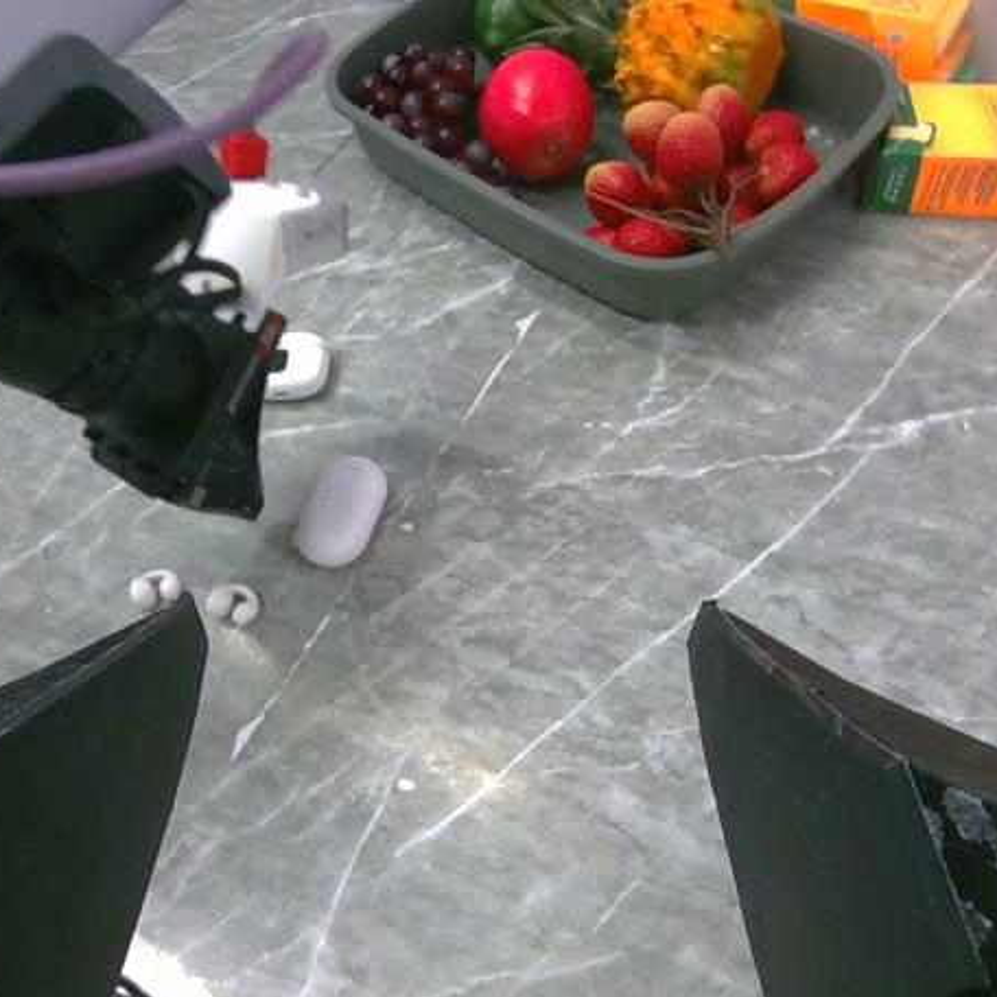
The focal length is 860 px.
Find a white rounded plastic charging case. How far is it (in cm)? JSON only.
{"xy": [342, 512], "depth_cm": 48.7}
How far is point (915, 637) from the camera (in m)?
0.415
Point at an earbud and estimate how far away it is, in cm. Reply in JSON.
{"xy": [230, 602], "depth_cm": 46.4}
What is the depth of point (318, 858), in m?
0.397
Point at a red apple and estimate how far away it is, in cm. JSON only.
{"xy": [536, 114], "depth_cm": 55.6}
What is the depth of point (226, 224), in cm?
36.7
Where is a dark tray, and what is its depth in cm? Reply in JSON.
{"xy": [838, 86], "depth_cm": 56.6}
